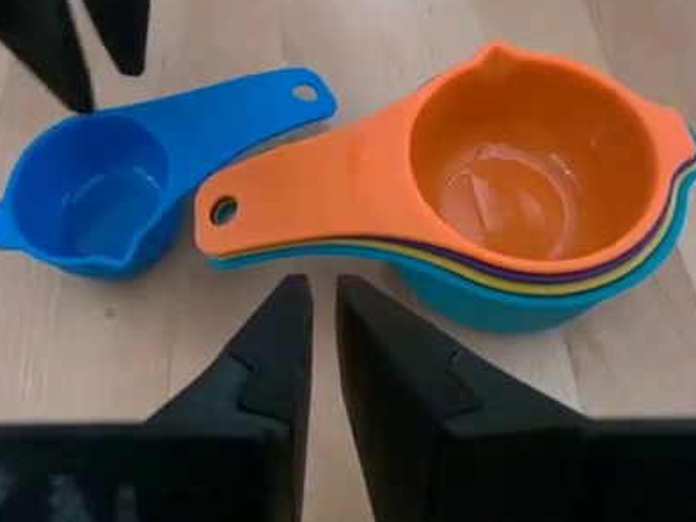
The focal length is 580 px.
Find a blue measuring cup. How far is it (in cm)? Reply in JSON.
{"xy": [107, 171], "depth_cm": 21.9}
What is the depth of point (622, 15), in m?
0.255
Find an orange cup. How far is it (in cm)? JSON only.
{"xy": [510, 167], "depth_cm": 19.0}
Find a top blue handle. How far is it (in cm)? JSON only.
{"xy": [210, 121], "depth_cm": 20.2}
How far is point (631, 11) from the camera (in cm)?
25.5
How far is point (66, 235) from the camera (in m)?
0.213
